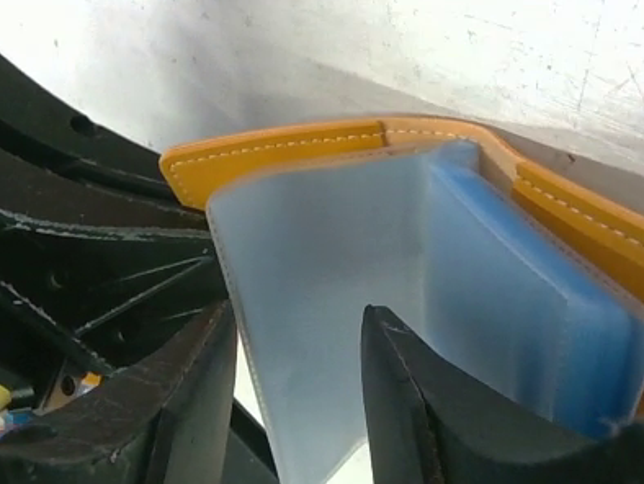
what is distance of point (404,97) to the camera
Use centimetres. 15.2 centimetres
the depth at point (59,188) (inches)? 6.5 inches
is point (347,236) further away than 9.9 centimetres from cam Yes
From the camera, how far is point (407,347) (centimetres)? 11.2 centimetres
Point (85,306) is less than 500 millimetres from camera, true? Yes
